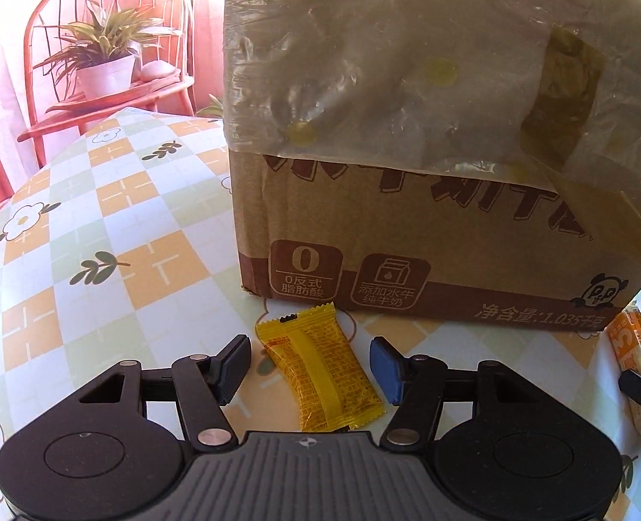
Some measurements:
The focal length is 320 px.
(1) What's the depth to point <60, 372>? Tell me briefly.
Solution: About 0.132 m from the camera.
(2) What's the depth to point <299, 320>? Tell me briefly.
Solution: About 0.169 m from the camera.
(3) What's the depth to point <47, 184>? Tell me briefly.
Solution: About 0.253 m from the camera.
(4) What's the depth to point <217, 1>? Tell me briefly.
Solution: About 0.538 m from the camera.
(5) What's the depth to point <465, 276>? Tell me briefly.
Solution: About 0.153 m from the camera.
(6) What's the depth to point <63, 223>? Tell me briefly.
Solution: About 0.214 m from the camera.
